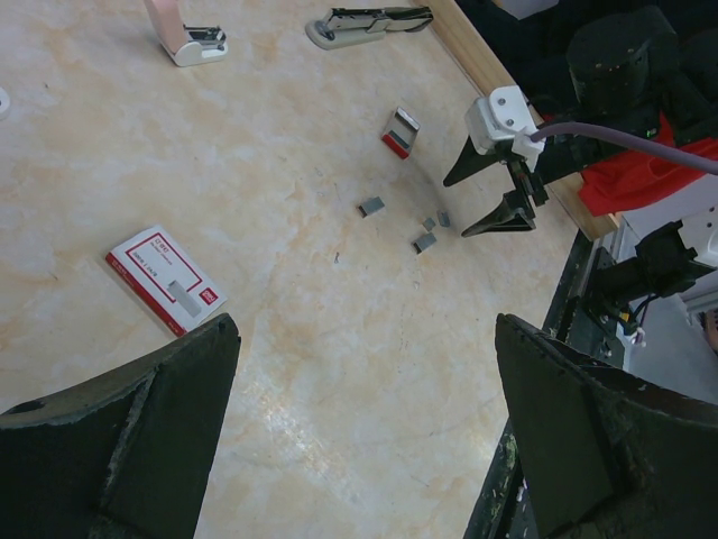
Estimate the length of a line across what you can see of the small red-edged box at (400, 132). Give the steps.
Actual span ≈ 4.0 cm
Endpoints: (387, 125), (414, 140)
Span in pixels = √((414 − 387)² + (140 − 125)²) = 31 px
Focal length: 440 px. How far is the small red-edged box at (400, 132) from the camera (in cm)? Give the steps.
Depth = focal length × actual span ÷ span in pixels = 440 × 4.0 ÷ 31 = 56.8 cm
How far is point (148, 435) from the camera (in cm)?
8.9
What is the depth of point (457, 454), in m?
0.38
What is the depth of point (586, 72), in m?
0.34
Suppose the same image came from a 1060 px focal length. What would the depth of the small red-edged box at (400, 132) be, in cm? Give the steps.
Depth = focal length × actual span ÷ span in pixels = 1060 × 4.0 ÷ 31 = 136.8 cm
